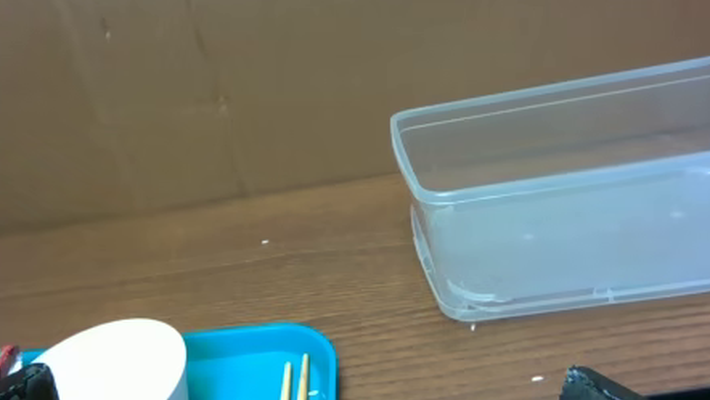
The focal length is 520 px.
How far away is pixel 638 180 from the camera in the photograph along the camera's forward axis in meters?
0.330

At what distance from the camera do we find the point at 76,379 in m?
0.327

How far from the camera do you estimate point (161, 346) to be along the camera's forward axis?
32.5cm

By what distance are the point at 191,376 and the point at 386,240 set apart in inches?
8.65

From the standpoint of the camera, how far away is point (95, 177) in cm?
63.2

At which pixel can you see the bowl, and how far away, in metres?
(118, 381), 0.317 metres

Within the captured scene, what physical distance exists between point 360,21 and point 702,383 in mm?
428

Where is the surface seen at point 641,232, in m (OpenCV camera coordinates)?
(0.187, 0.021, 0.359)

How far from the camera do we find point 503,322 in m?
0.378

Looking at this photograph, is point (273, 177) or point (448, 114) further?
point (273, 177)

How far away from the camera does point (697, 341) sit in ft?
1.109

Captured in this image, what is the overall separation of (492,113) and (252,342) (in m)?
0.293

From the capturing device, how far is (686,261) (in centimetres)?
37.4

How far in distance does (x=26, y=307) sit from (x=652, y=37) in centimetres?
70.4

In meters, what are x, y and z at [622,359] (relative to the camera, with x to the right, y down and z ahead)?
(0.163, 0.098, 0.334)

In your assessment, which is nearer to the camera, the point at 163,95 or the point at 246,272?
the point at 246,272

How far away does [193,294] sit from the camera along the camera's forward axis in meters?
0.468

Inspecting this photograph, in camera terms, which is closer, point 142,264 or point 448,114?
point 448,114
